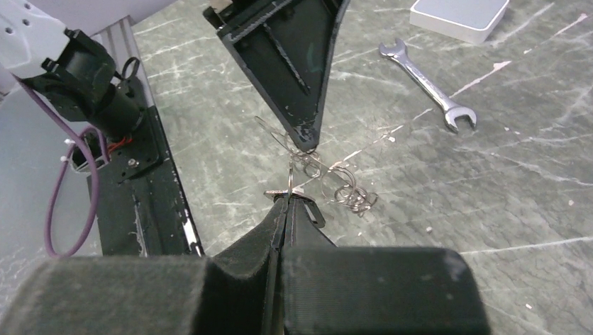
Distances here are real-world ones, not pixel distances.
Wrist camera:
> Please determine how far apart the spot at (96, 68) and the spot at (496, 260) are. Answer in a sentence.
The distance is about 48.0 cm.
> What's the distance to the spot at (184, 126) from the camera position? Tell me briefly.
Roughly 45.5 cm from the viewpoint.
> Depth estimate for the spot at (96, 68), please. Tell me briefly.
Close to 37.1 cm.
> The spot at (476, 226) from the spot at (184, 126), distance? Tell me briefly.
Roughly 39.4 cm.
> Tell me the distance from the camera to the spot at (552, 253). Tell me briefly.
Close to 26.8 cm.
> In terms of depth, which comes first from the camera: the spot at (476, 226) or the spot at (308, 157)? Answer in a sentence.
The spot at (476, 226) is the nearer one.
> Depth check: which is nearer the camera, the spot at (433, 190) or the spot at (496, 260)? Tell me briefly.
Should be the spot at (496, 260).
